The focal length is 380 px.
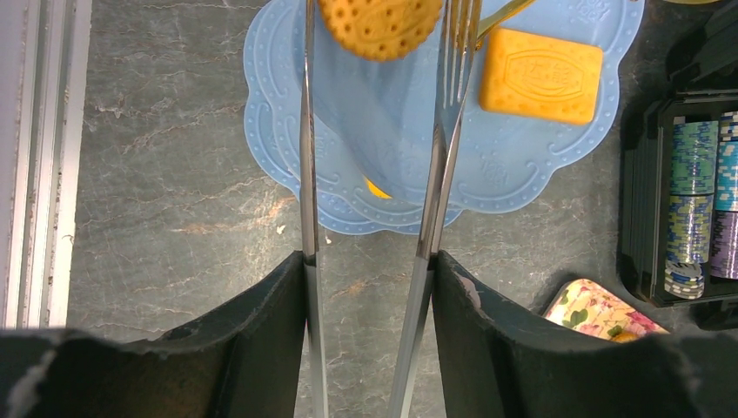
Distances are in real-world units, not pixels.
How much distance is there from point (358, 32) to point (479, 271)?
318mm

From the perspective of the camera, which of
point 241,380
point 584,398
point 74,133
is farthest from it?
point 74,133

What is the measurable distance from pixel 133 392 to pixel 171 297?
0.365 metres

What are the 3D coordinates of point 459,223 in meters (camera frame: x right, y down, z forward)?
(0.088, 0.014, 0.392)

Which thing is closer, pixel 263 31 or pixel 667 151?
pixel 263 31

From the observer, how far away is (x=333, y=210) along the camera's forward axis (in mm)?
357

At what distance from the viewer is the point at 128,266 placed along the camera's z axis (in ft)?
1.157

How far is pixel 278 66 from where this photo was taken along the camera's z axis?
0.751ft

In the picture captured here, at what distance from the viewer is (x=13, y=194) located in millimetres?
347

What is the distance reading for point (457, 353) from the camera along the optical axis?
9.9cm

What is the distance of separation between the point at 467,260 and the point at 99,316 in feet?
1.203

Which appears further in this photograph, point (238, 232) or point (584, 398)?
point (238, 232)

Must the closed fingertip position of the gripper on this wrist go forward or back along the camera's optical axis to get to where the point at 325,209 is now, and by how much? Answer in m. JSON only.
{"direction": "forward", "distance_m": 0.205}

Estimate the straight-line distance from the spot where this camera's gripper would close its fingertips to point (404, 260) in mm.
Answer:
245

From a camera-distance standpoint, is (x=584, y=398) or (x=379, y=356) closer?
(x=584, y=398)

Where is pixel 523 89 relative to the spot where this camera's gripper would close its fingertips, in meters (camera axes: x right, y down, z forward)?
(0.067, -0.071, 0.014)

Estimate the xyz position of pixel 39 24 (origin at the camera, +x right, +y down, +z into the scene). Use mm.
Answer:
(-288, -159, 321)

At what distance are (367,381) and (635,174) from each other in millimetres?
356

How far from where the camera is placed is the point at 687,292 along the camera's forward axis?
1.214 ft

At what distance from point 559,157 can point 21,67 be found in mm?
434

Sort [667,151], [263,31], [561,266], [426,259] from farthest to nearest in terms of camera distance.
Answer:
[561,266] → [667,151] → [263,31] → [426,259]

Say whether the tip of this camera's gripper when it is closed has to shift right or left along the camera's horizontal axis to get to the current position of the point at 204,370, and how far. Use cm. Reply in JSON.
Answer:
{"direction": "left", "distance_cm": 2.3}

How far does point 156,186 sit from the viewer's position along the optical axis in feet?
1.137

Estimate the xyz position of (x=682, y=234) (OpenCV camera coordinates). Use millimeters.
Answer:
(299, 24, 362)

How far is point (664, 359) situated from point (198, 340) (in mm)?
68

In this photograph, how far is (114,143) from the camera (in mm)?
337

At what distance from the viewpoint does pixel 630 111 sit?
400 millimetres
